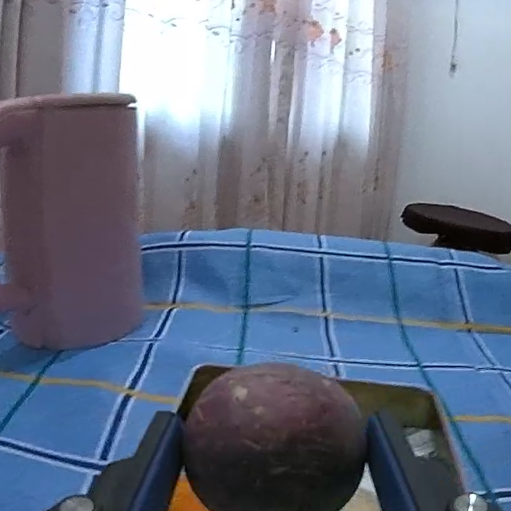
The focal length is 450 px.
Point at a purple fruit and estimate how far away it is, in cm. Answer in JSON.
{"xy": [274, 442], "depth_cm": 9.8}
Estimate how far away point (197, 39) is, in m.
1.116
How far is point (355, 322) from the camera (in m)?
0.436
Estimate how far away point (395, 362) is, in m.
0.375
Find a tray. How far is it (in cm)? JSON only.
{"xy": [422, 405], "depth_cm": 25.7}
